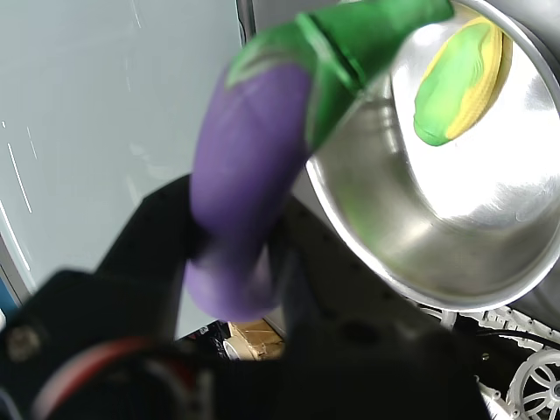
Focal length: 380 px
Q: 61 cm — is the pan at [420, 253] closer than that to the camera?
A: yes
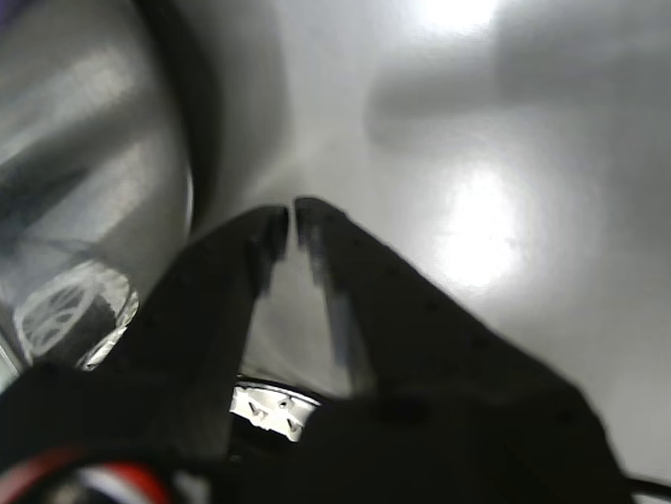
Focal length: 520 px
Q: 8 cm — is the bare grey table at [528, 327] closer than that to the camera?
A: no
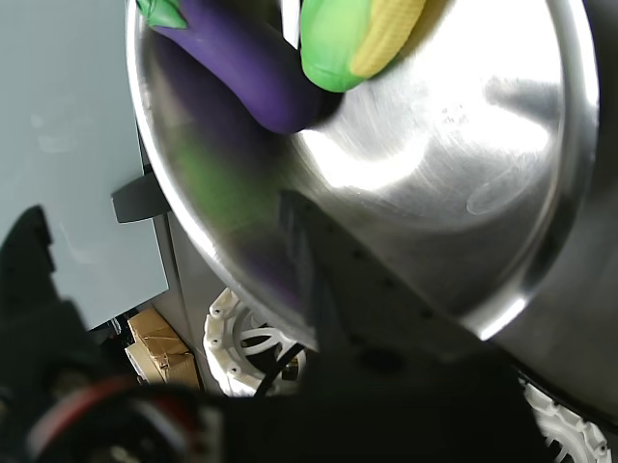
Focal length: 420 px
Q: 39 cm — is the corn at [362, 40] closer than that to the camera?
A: yes
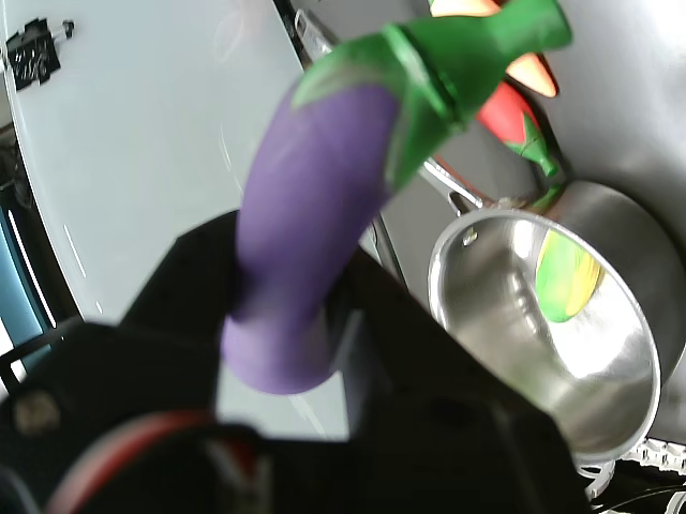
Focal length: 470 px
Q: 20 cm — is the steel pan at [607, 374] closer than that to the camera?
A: no
